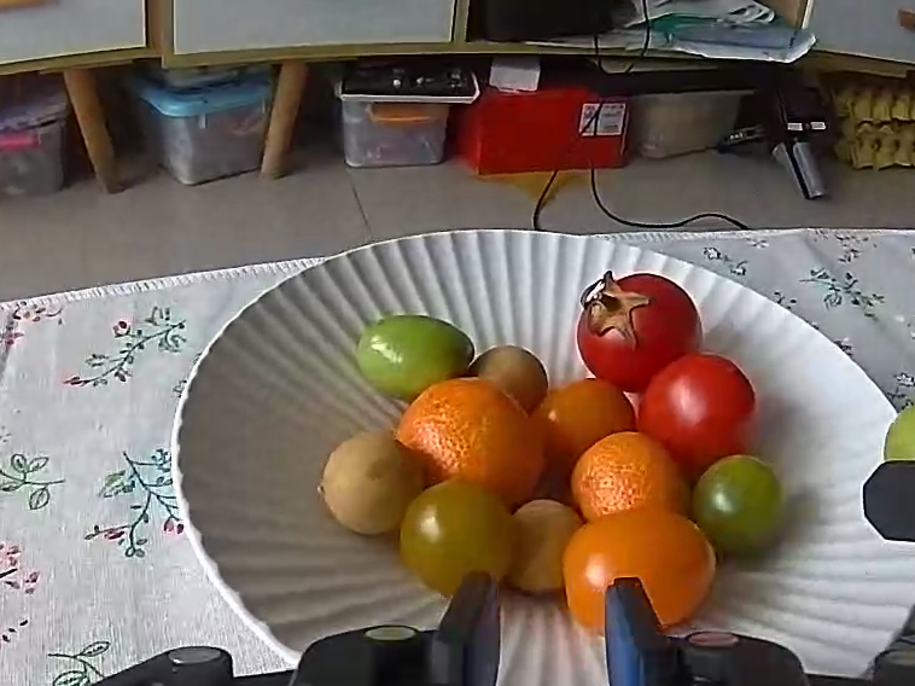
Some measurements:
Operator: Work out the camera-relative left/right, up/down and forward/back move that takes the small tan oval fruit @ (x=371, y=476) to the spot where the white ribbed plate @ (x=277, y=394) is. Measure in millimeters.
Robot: Left 34 millimeters, up 20 millimeters, forward 33 millimeters.
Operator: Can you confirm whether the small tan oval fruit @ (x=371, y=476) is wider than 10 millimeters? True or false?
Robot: True.
